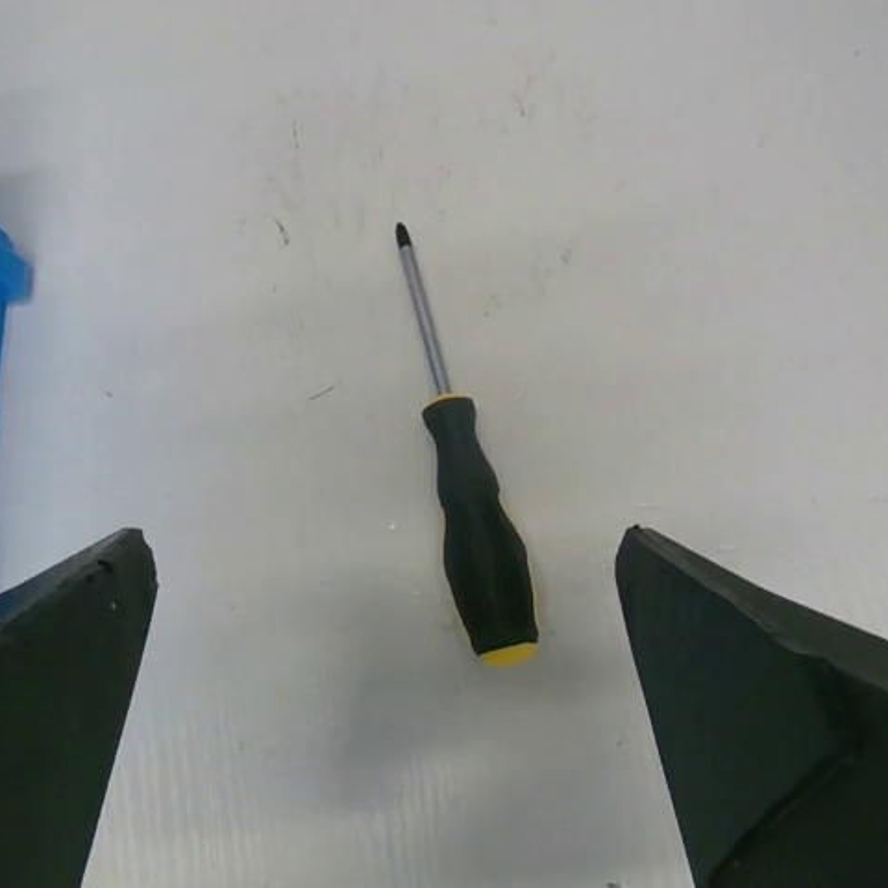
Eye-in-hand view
<question>Q: how far are the fingertips from the screwdriver?
(A) 18.1 centimeters
(B) 9.5 centimeters</question>
<answer>(B) 9.5 centimeters</answer>
